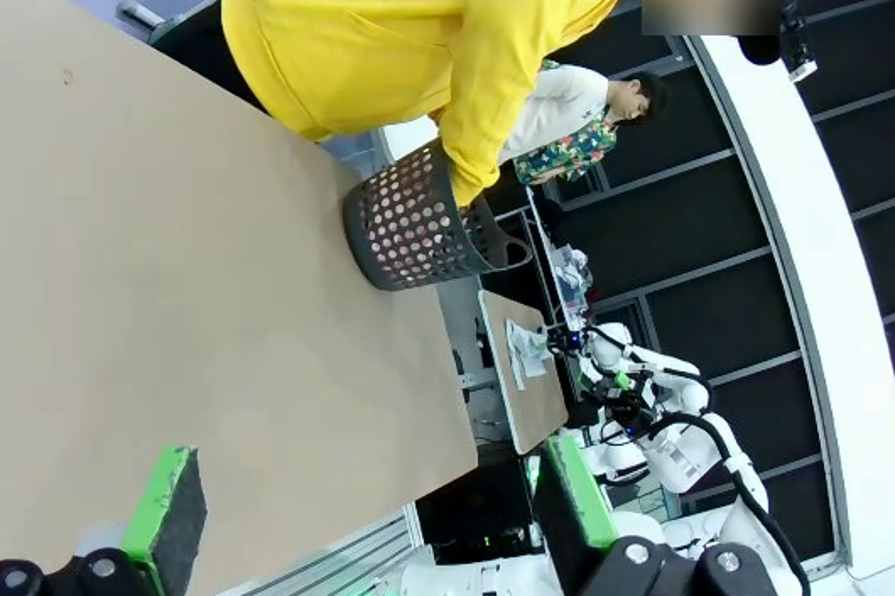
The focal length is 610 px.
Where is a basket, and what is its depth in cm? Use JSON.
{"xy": [406, 230], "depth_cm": 94.5}
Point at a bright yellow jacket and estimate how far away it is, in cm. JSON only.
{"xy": [429, 10], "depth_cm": 82.2}
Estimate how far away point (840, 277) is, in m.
3.448
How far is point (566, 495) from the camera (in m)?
0.126
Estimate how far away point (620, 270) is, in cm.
444.3
